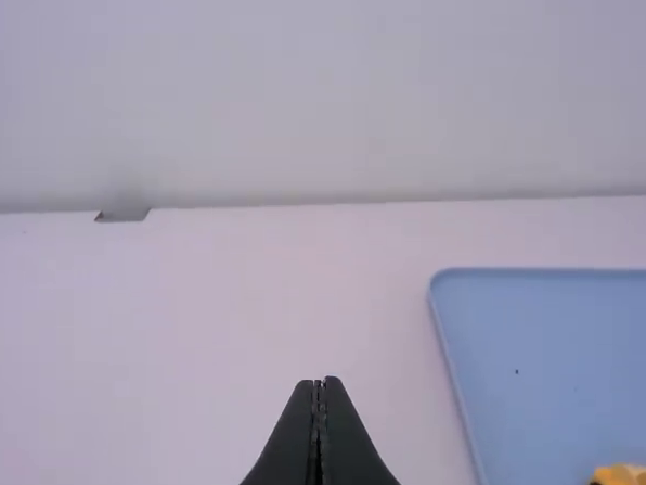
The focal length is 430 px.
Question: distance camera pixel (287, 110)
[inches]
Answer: 21.1

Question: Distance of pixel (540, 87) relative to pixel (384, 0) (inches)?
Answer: 8.8

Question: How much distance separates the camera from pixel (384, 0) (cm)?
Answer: 47.4

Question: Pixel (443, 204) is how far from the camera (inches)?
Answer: 22.4

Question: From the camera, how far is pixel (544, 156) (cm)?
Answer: 57.6

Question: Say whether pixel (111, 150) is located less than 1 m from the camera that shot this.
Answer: yes

